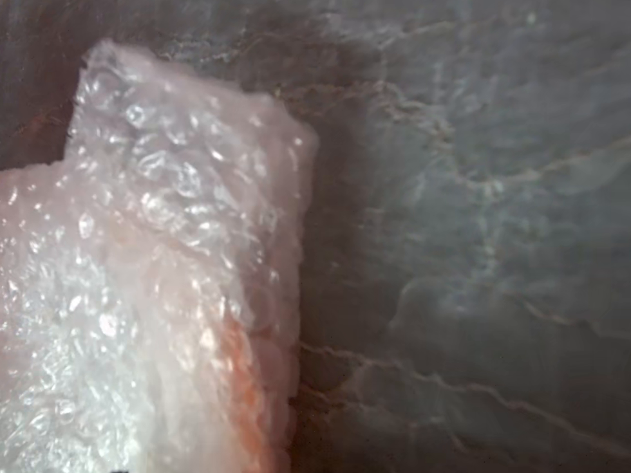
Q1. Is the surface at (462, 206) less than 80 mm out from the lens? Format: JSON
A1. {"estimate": false}

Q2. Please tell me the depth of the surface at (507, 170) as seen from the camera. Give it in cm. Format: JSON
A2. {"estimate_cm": 9.9}

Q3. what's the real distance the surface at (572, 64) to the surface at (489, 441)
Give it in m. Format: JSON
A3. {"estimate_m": 0.069}

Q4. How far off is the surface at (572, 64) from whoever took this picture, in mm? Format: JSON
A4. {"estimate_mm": 97}

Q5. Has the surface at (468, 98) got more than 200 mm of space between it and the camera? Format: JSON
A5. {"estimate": false}

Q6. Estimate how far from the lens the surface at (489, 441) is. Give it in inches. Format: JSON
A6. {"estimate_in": 3.6}

